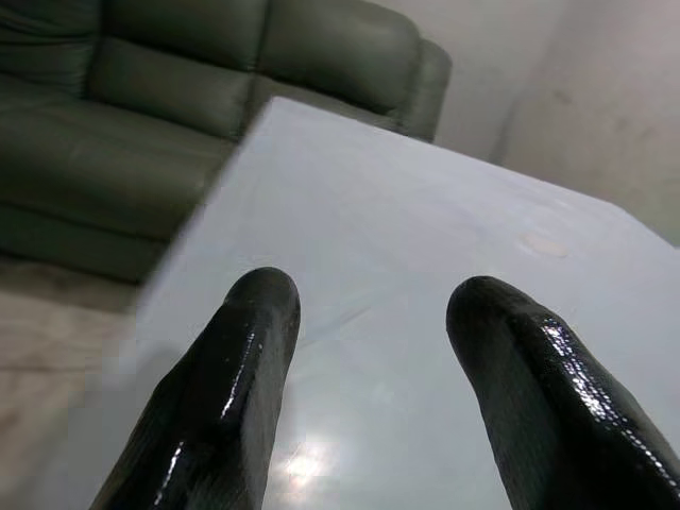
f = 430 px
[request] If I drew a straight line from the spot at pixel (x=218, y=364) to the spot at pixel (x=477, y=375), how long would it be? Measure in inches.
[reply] 2.1
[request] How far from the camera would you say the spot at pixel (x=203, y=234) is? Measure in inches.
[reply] 12.5
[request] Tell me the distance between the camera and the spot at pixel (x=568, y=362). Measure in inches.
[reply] 2.6
